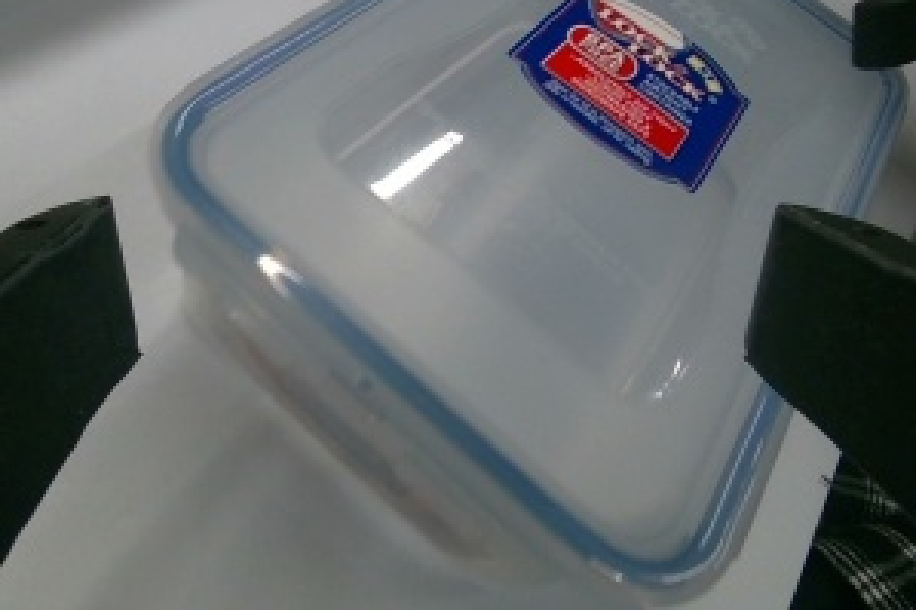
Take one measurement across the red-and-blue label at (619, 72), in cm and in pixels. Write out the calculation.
Physical span: about 5.1 cm
Opposite edges: (549, 19), (720, 148)
Span in pixels = sqrt((720 - 549)^2 + (148 - 19)^2) = 214 px
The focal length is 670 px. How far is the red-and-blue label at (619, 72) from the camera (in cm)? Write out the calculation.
Distance from the camera = focal length * physical span / span in pixels = 670 * 5.1 / 214 = 16.0 cm
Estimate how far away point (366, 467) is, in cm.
16.7
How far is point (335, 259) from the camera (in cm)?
11.4
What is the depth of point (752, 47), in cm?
17.9
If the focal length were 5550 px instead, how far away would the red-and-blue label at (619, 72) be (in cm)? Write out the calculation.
Distance from the camera = focal length * physical span / span in pixels = 5550 * 5.1 / 214 = 132.3 cm
